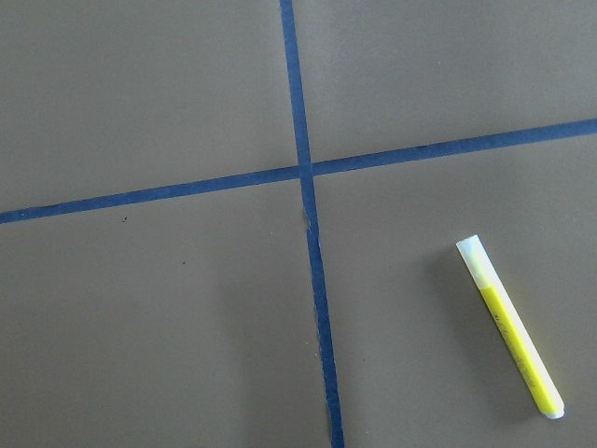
> Is the yellow pen at 510,326 less than 60 cm out from the lens? Answer yes or no.
Yes
> Of the point at 437,151 and the point at 65,321, which is a longer way from the camera?
point at 65,321
> From this vantage point, how far off is the point at 574,334, in centimetres? A rough figure will do. Just the number.
30
> Tell me the distance between the camera and the point at 20,347. Report lengths in centimetres. A rough figure will do. Just the number.
38
